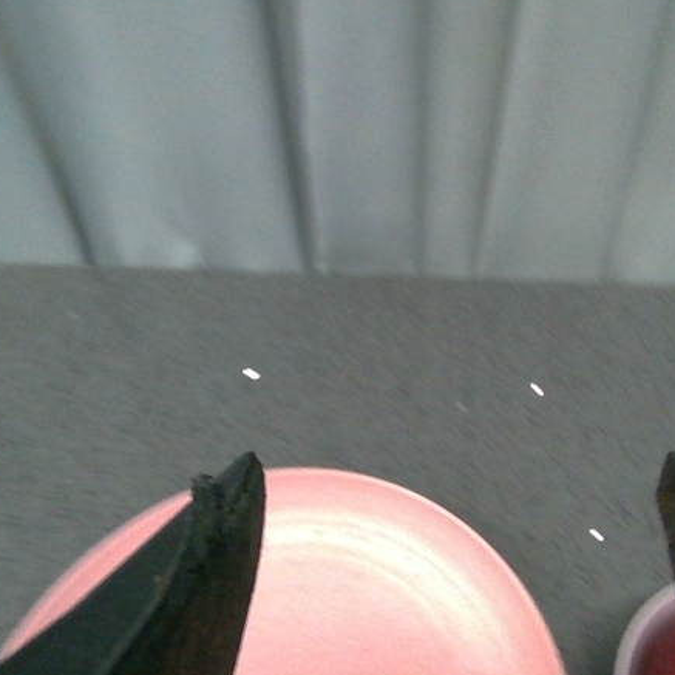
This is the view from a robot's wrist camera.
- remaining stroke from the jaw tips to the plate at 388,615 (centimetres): 10.7
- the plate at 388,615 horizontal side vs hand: left
